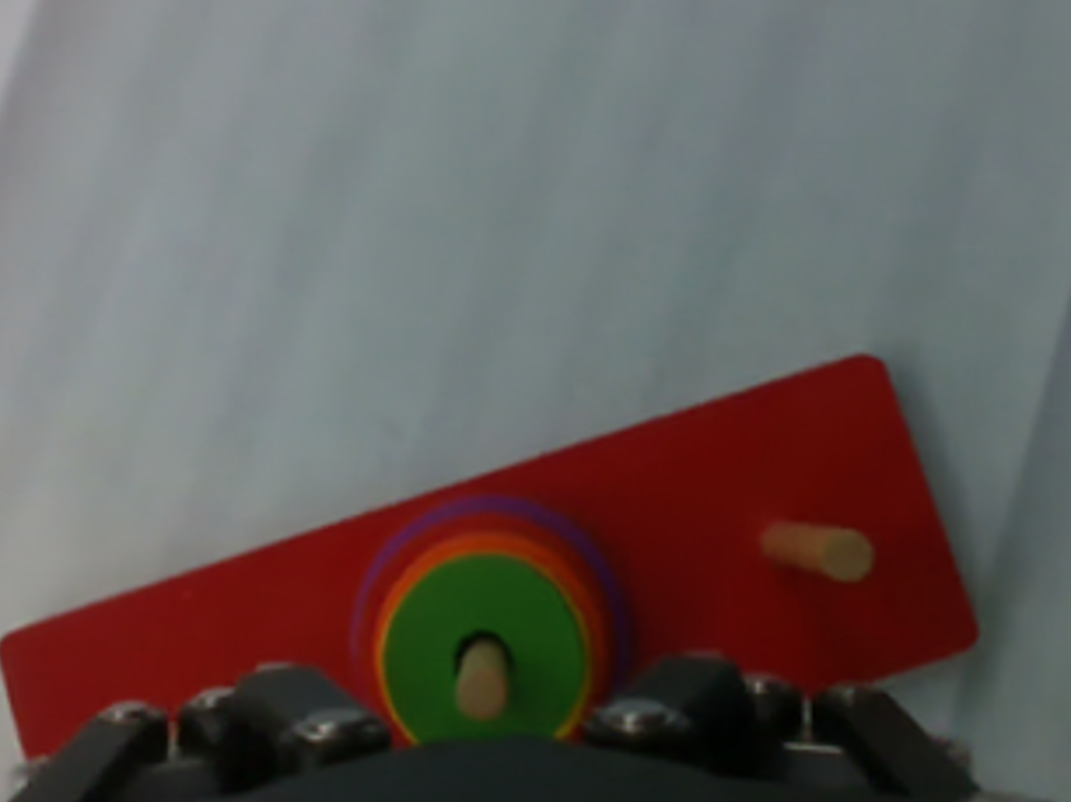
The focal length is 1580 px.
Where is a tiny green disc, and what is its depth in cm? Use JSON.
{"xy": [484, 593], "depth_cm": 26.9}
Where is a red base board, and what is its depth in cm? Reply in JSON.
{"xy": [789, 453], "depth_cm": 30.5}
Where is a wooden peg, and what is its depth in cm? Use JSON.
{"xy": [827, 551], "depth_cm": 24.6}
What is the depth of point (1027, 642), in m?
0.312
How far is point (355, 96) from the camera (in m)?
0.323
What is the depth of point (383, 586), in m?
0.288
